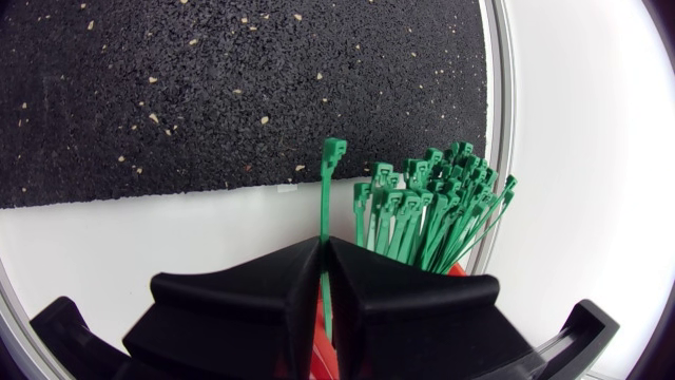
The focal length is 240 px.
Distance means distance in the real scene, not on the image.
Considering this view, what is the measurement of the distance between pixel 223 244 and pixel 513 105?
0.484 m

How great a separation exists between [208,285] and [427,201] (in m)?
0.108

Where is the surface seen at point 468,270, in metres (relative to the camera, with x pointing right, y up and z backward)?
(0.303, -0.199, -0.424)

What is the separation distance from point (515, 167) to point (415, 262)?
1.300 ft

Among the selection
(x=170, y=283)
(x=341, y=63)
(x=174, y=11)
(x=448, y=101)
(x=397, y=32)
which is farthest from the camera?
(x=448, y=101)

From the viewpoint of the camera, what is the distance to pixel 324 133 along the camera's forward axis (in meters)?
0.158

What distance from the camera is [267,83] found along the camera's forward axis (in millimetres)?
130

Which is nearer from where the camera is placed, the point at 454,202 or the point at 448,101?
the point at 454,202

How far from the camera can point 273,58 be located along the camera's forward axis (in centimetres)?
12.8

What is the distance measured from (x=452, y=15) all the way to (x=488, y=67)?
0.164m

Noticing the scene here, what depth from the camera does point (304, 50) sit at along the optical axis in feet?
0.448

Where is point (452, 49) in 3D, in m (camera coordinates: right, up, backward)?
(0.148, 0.153, -0.226)

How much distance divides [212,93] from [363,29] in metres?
0.120

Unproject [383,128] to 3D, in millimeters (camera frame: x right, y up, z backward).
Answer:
(45, 40, -186)

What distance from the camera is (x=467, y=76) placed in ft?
0.827

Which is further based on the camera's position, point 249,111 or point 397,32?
point 397,32

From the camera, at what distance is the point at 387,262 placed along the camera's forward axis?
0.199 feet

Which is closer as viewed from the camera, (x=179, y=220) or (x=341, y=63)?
(x=179, y=220)

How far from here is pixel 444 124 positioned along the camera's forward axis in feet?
0.773

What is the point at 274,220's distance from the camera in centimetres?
16.3

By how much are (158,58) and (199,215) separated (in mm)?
96

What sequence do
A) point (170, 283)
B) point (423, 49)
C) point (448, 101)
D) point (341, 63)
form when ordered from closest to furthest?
point (170, 283) < point (341, 63) < point (423, 49) < point (448, 101)

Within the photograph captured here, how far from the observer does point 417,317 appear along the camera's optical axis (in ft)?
0.116
